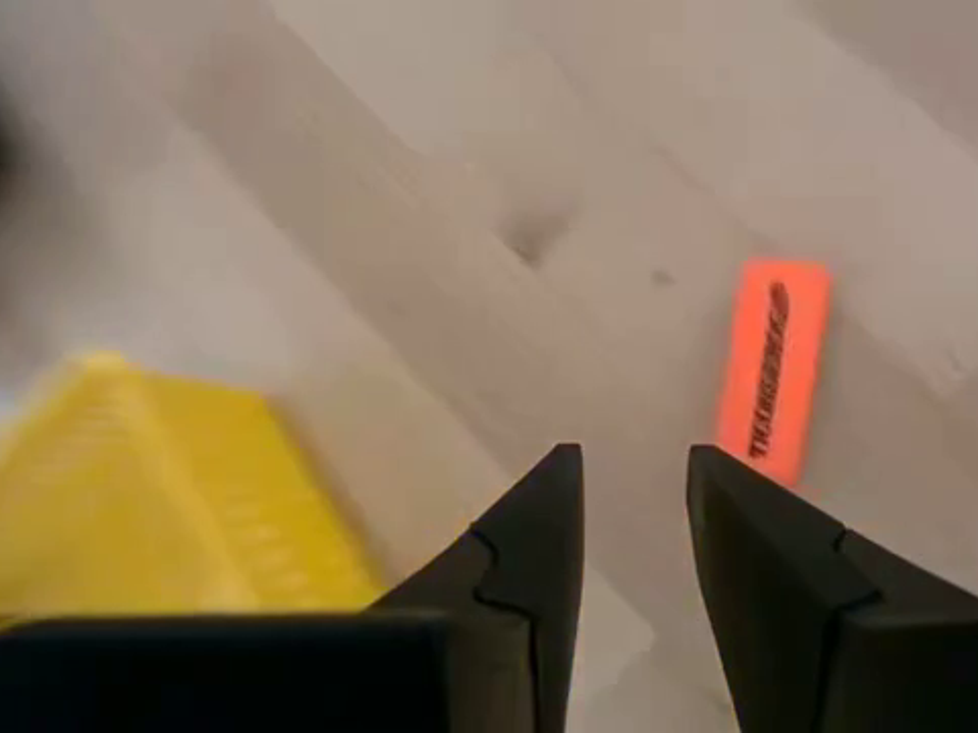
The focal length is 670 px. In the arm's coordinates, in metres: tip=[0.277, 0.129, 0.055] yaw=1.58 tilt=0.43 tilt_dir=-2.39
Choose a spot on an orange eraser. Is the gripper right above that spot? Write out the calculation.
Orange eraser: at (781, 302)
Spot straight below the gripper: (699, 422)
Error right in the image ≈ 0.020 m
Error up in the image ≈ 0.031 m
Image right, in the arm's axes = (cos(yaw), sin(yaw)) = (cos(1.58), sin(1.58)) = (-0.009, 1.000)
Image up, in the arm's axes = (-sin(yaw), cos(yaw)) = (-1.000, -0.009)
Move = error right × image right + error up × image up = 0.020 × (-0.009, 1.000) + 0.031 × (-1.000, -0.009) = (-0.031, 0.020) m
Goal = tip + move = (0.277, 0.129) + (-0.031, 0.020) = (0.246, 0.149) m
Length of the move = √((-0.031)² + 0.020²) = 0.037 m
Lined up (within 0.02 m)? 0.037 ≥ 0.02, so no
